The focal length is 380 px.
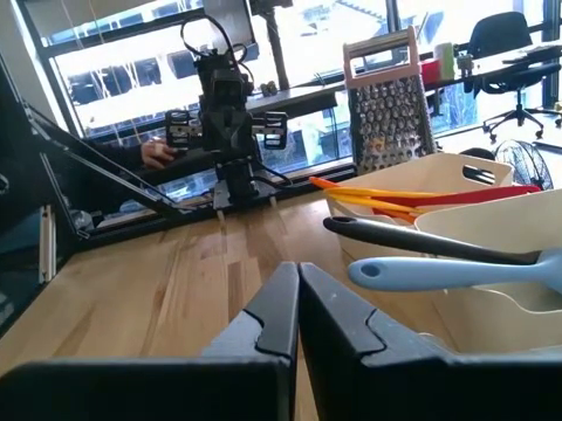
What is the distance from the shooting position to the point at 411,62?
22.84 inches

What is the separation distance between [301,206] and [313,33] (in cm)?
315.0

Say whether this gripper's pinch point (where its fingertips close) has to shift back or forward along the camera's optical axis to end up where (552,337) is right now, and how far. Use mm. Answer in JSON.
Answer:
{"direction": "forward", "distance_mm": 135}

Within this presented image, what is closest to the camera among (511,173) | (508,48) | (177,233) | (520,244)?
(520,244)

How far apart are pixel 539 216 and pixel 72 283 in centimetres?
64.4

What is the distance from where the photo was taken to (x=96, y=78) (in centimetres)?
357.2

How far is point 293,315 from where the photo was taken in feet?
0.236

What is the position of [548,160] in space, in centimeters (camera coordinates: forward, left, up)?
(291.9, -200.9, 37.5)

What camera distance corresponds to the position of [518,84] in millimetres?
2879

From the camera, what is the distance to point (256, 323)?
0.068 m

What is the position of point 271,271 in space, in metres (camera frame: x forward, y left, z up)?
(0.504, 0.014, -0.081)

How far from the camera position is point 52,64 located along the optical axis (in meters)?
3.475

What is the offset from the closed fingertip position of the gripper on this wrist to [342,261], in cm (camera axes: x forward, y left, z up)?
(38.2, -7.2, -4.7)

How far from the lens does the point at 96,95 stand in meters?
3.619

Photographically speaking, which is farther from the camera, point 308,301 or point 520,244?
point 520,244

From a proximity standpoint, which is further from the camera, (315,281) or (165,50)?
(165,50)

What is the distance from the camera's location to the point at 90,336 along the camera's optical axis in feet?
1.475

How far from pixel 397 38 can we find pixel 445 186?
9.65 inches

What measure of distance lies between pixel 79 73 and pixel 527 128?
4.271 metres

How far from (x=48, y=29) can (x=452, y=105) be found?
401.6 cm

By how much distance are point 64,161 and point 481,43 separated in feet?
12.387

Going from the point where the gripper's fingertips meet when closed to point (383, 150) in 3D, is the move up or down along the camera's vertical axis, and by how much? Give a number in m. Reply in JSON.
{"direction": "up", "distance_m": 0.117}

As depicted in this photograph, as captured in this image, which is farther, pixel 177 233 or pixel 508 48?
pixel 508 48

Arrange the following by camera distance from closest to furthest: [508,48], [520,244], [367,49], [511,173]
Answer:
[520,244], [511,173], [367,49], [508,48]

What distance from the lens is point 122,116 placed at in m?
3.711

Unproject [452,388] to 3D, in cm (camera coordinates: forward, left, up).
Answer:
(3.6, -1.6, -1.7)

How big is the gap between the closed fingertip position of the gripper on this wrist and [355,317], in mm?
39
